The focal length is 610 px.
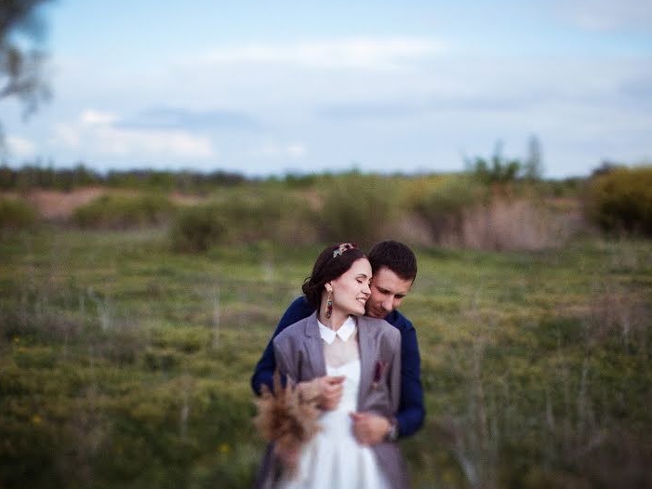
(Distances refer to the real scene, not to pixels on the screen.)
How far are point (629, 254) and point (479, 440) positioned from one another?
9.48 m

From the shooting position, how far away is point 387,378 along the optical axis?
2753 mm

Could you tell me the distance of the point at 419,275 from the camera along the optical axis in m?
11.7

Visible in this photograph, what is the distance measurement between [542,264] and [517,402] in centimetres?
862

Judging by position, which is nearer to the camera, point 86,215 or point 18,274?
point 18,274

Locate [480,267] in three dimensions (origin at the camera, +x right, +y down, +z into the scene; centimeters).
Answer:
(336, 50, 1311)

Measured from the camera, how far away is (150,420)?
4.61 metres

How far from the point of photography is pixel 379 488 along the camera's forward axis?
2.49 m

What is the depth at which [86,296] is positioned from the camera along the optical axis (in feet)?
30.8

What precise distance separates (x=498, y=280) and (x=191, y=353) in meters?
6.44

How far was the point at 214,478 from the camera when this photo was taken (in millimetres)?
3632

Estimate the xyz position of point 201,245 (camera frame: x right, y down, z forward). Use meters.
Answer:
(-3.30, 0.04, 16.29)

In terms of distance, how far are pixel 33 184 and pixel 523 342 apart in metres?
28.6

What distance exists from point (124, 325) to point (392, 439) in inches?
202

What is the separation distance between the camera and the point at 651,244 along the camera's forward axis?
15.2 m

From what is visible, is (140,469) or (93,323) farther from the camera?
(93,323)

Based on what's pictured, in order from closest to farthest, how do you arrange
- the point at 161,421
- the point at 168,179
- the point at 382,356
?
the point at 382,356 → the point at 161,421 → the point at 168,179

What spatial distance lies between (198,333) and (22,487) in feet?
12.7

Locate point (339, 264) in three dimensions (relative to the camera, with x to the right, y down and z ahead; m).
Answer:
(0.06, 0.09, 2.72)

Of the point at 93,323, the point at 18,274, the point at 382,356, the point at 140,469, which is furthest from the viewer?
the point at 18,274

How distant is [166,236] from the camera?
16.7 m

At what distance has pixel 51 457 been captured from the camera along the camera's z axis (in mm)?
3842

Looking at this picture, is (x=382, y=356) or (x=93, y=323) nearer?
(x=382, y=356)
